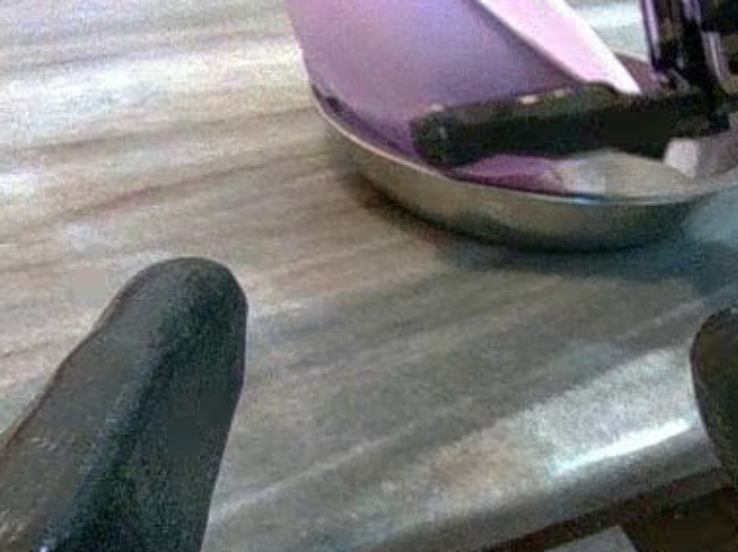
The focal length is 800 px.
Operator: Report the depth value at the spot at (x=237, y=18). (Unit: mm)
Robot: I'd estimate 431 millimetres.
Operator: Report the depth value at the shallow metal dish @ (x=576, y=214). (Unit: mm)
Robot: I'd estimate 222 millimetres.
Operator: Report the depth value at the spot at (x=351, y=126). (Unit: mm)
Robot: I'd estimate 243 millimetres.
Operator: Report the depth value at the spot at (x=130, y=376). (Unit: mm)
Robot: I'd estimate 72 millimetres.
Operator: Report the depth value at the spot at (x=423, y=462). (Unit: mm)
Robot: I'd estimate 170 millimetres.
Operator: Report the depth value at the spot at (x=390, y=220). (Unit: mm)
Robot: I'd estimate 255 millimetres.
